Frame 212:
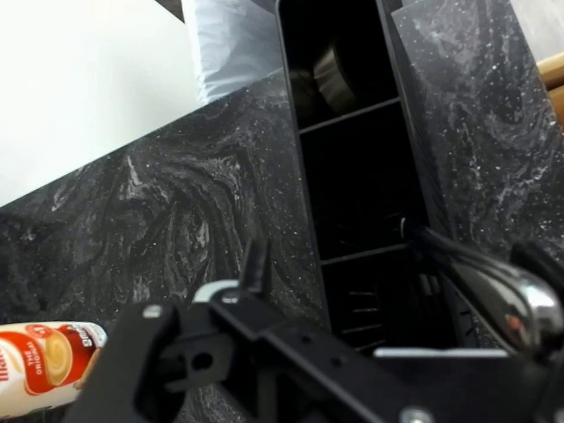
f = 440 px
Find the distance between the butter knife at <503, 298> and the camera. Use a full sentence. The distance from the camera to the butter knife at <503, 298> comes out to 138 millimetres.
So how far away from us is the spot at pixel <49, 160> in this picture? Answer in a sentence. In this image, the depth of the spot at pixel <49, 160> is roughly 676 millimetres.
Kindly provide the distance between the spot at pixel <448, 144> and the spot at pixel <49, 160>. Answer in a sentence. A straight line from the spot at pixel <448, 144> to the spot at pixel <49, 160> would be 591 millimetres long.
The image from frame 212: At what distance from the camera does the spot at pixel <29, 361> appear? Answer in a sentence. The spot at pixel <29, 361> has a depth from the camera of 364 millimetres.
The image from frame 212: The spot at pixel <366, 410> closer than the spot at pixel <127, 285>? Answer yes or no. Yes
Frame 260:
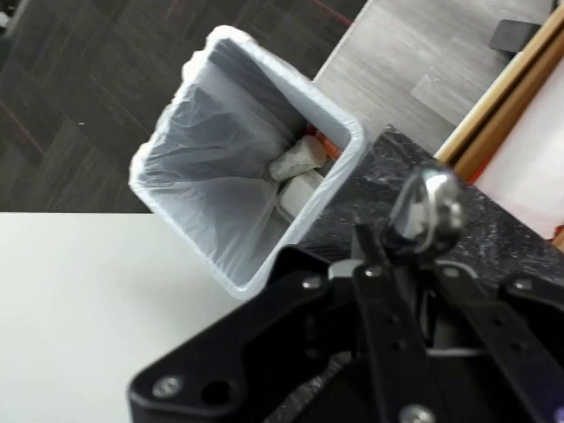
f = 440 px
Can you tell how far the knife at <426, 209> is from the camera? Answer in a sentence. Seen from the camera, the knife at <426, 209> lies at a depth of 126 millimetres.
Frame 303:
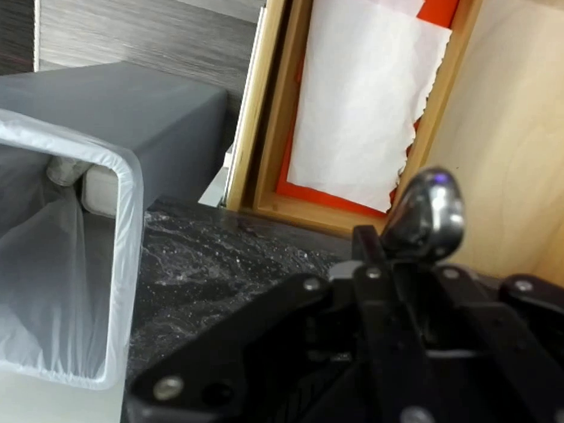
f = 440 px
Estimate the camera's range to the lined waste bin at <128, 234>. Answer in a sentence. Seen from the camera, the lined waste bin at <128, 234> lies at a depth of 556 millimetres.
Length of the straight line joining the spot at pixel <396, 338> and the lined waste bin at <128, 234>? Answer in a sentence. Taking depth into account, the spot at pixel <396, 338> and the lined waste bin at <128, 234> are 511 millimetres apart.
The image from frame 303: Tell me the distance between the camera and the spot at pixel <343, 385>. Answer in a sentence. The spot at pixel <343, 385> appears at a camera distance of 87 millimetres.
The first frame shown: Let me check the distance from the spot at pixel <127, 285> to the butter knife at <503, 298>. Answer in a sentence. The vector from the spot at pixel <127, 285> to the butter knife at <503, 298> has a length of 380 millimetres.
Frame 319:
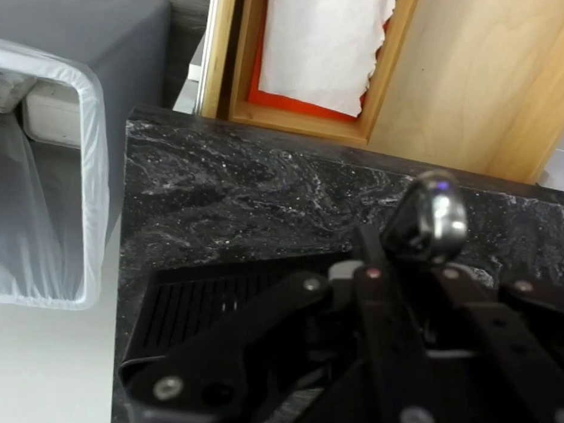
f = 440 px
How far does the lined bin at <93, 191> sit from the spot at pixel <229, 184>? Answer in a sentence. The segment joining the spot at pixel <229, 184> and the lined bin at <93, 191> has a length of 262 millimetres.
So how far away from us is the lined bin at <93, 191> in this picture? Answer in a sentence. The z-distance from the camera to the lined bin at <93, 191> is 572 millimetres.
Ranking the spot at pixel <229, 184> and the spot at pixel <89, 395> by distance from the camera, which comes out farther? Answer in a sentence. Ranking the spot at pixel <229, 184> and the spot at pixel <89, 395> by depth, the farther comes out as the spot at pixel <89, 395>.
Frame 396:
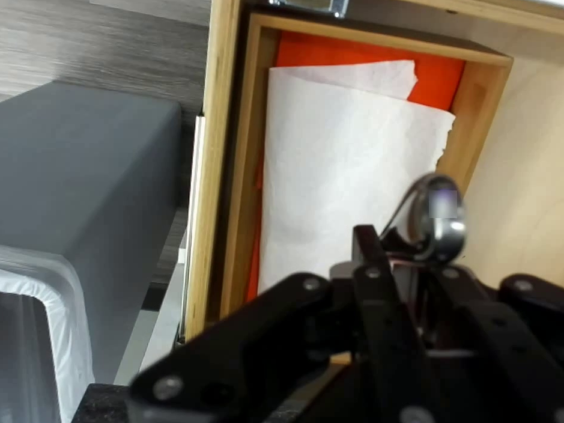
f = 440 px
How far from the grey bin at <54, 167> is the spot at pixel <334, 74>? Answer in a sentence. The distance separating the spot at pixel <334, 74> and the grey bin at <54, 167> is roughly 494 millimetres.
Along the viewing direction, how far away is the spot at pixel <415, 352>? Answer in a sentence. The spot at pixel <415, 352> has a depth from the camera of 86 millimetres.
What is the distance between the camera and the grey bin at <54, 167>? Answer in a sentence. The camera sees the grey bin at <54, 167> at a depth of 643 millimetres.
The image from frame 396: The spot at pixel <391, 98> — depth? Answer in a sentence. The camera sees the spot at pixel <391, 98> at a depth of 312 millimetres.
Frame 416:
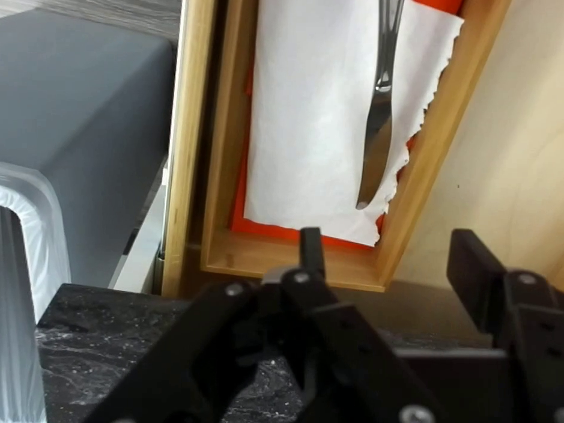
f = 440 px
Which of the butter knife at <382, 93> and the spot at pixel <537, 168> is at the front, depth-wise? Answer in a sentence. Between the spot at pixel <537, 168> and the butter knife at <382, 93>, the nearer to the camera turns out to be the butter knife at <382, 93>.
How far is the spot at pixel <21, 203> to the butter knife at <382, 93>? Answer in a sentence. In the real scene, the spot at pixel <21, 203> and the butter knife at <382, 93> are separated by 317 millimetres, point to point.
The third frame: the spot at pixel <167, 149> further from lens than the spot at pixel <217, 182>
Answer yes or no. Yes
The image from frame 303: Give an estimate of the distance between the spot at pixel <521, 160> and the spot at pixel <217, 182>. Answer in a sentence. Going straight from the spot at pixel <521, 160> to the spot at pixel <217, 182> covers 345 millimetres.
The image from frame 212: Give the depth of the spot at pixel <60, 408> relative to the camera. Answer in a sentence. Looking through the camera, the spot at pixel <60, 408> is about 454 millimetres away.
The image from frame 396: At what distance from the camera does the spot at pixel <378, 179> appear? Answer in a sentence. The camera is separated from the spot at pixel <378, 179> by 341 millimetres.
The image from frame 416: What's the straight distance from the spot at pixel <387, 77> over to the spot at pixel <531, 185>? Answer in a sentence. As the crow flies, the spot at pixel <387, 77> to the spot at pixel <531, 185> is 179 millimetres.
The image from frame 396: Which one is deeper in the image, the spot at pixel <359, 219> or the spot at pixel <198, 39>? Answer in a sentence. When the spot at pixel <198, 39> and the spot at pixel <359, 219> are compared by camera distance, the farther is the spot at pixel <198, 39>.
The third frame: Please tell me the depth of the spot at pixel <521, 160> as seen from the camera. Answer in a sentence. Along the camera's viewing axis, the spot at pixel <521, 160> is 473 millimetres out.
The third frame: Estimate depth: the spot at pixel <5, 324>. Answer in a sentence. From where the picture was taken, the spot at pixel <5, 324> is about 680 millimetres away.
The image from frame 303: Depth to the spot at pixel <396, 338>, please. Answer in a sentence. The camera is separated from the spot at pixel <396, 338> by 91 millimetres.
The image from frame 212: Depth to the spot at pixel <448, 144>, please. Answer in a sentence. The estimated depth of the spot at pixel <448, 144> from the camera is 310 millimetres.
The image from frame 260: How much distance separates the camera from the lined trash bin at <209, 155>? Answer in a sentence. From the lens, the lined trash bin at <209, 155> is about 976 millimetres away.
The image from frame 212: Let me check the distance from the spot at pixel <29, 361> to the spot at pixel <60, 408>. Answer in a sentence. The spot at pixel <60, 408> lies at a distance from the spot at pixel <29, 361> of about 120 millimetres.
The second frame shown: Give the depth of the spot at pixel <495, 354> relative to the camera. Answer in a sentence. Seen from the camera, the spot at pixel <495, 354> lies at a depth of 85 millimetres.
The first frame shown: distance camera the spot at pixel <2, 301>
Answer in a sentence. By my estimate, the spot at pixel <2, 301> is 536 millimetres from the camera.
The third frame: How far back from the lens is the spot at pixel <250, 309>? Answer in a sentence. The range from the camera to the spot at pixel <250, 309> is 110 millimetres.
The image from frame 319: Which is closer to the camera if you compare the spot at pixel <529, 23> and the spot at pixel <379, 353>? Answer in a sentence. The spot at pixel <529, 23> and the spot at pixel <379, 353> differ in depth, and the closer of them is the spot at pixel <379, 353>.
